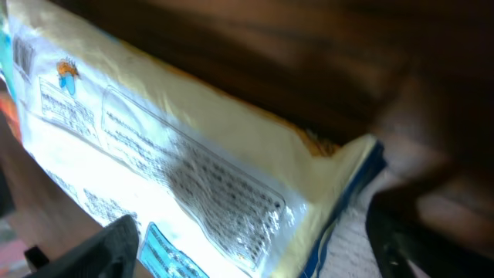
sideways offset the small barcode vs gripper
Report lengths in millimetres.
Answer: left by 111
To line the tool tip up with the small barcode, do you move up or down in the image?
Answer: up
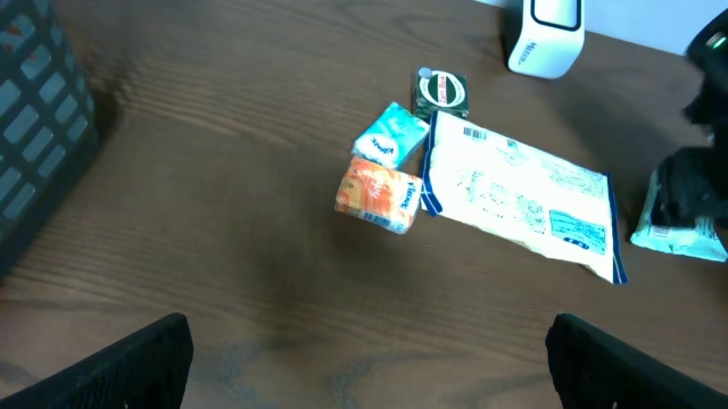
sideways offset the teal packet vs gripper
Report lengths in millimetres.
Answer: right by 21
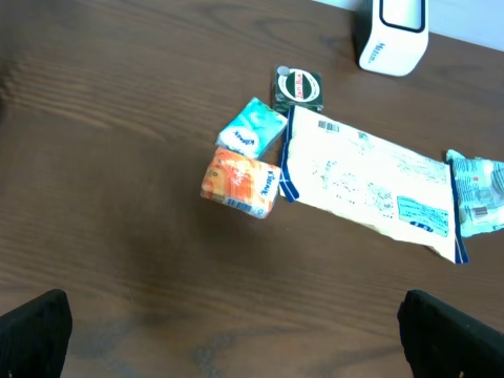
sideways offset the orange box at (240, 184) vs gripper
Report lengths in millimetres.
Answer: right by 8
